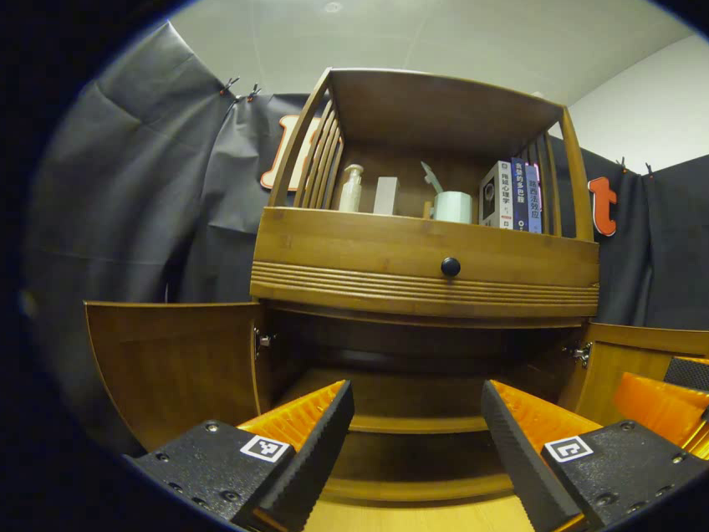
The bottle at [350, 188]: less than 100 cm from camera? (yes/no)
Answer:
yes
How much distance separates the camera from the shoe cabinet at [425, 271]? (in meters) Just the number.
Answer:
0.322
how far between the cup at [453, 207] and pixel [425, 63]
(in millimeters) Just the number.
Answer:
1491
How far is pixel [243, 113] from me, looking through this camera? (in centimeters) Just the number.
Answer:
80.9
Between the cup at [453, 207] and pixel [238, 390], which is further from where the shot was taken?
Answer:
cup at [453, 207]
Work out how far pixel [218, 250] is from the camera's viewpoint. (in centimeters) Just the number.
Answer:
76.7
